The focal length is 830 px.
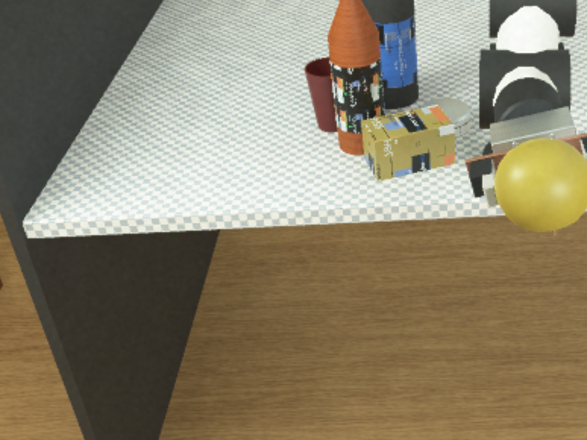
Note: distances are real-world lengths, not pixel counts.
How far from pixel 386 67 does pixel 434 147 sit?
0.209 metres

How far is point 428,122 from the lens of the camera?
3.947 feet

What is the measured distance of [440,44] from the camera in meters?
1.577

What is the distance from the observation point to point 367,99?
1225 millimetres

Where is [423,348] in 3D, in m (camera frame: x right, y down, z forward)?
(0.299, 0.293, 1.918)

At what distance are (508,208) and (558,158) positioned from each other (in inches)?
2.23

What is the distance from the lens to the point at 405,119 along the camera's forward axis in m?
1.218

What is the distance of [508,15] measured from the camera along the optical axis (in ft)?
2.971

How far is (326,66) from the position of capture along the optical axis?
4.405 ft

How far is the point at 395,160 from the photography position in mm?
1201

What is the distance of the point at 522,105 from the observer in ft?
2.521

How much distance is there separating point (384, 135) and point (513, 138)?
464 millimetres

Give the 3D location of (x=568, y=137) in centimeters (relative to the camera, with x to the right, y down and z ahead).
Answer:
(24.4, -7.3, 71.7)

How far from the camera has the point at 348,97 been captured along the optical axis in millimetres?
1226

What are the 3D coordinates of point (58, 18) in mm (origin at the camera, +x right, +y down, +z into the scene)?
(-376, -325, 1375)
